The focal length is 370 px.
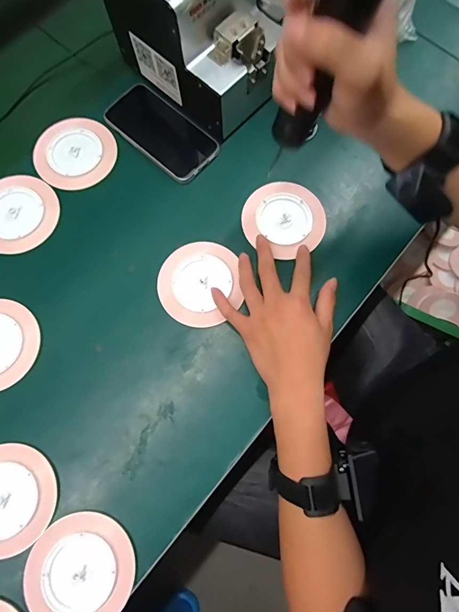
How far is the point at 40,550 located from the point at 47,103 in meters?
0.58

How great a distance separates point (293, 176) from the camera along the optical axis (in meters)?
0.45

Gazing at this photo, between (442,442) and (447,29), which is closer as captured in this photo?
(442,442)

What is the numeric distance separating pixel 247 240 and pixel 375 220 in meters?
0.17

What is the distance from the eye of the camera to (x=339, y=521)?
14.26 inches

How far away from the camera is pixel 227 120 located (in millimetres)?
451

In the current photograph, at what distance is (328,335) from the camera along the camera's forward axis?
38.3 centimetres

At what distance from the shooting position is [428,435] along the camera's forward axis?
295mm

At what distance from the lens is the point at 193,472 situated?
38.6 cm

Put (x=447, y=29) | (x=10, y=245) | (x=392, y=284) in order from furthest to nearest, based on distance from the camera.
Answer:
(x=392, y=284) > (x=447, y=29) > (x=10, y=245)

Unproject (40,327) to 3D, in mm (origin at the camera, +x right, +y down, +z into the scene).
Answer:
(-212, 24, 427)

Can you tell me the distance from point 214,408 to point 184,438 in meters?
0.04

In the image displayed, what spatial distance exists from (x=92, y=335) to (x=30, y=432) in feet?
0.38

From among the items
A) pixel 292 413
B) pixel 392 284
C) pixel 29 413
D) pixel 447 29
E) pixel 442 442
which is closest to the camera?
pixel 442 442

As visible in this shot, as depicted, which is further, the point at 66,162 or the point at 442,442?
the point at 66,162

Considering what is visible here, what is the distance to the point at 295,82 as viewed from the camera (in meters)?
0.26

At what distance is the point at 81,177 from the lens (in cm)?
46.5

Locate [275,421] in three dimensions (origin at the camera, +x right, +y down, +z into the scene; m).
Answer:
(0.047, 0.115, 0.369)

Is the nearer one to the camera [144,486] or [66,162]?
[144,486]

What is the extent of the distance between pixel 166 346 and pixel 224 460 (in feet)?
0.45

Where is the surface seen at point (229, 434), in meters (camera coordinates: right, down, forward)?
(0.001, 0.138, 0.398)

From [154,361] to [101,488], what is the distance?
0.14 m

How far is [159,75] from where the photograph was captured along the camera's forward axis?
455mm
